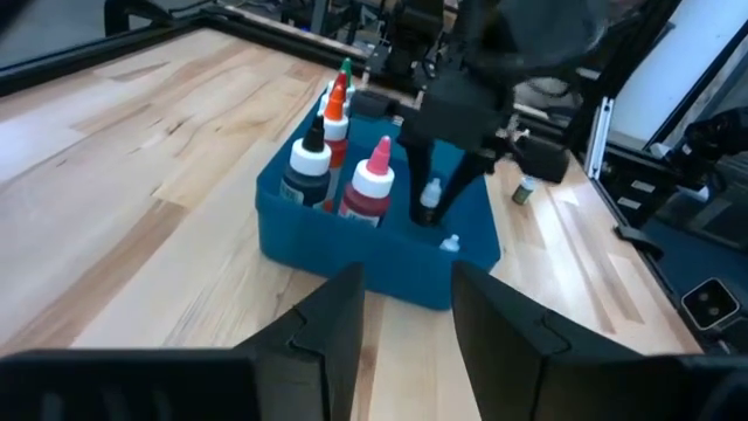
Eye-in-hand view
(1) how long is the pink-capped bottle
Solution: My estimate is 6.0 centimetres.
(2) Is the pink-capped bottle more than 5.7 centimetres wide, edge to edge? Write 1 for yes and 0 for no.
Solution: 0
(3) What is the depth value of the pink-capped bottle?
Solution: The camera is 26.5 centimetres from the pink-capped bottle.
